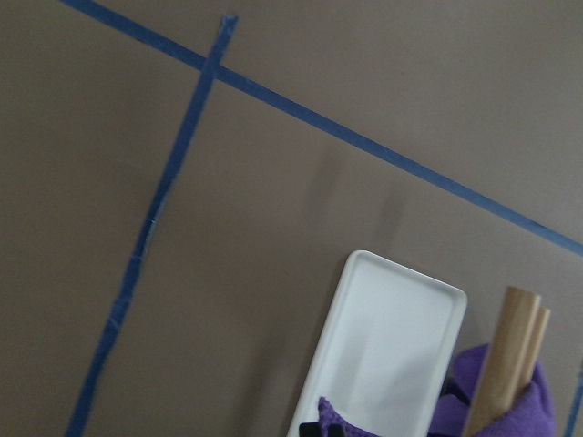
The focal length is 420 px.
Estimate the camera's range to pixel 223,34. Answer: approx. 295 mm
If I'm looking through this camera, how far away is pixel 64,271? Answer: approx. 269 mm
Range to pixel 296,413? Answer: approx. 312 mm
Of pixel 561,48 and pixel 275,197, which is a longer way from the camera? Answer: pixel 561,48
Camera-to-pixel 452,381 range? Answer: approx. 353 mm
